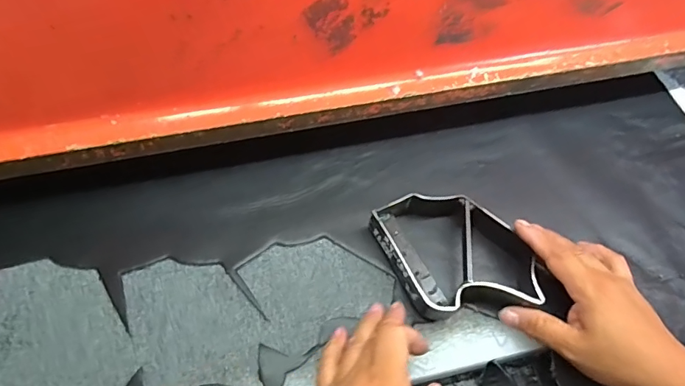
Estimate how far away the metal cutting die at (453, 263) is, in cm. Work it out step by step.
Edge pixels: (372, 211), (544, 303)
True span ≈ 17.3 cm
Span in pixels = √((544 - 372)² + (303 - 211)²) = 195 px
Focal length ≈ 460 px
Depth = focal length × true span / span in pixels = 460 × 17.3 / 195 = 40.8 cm
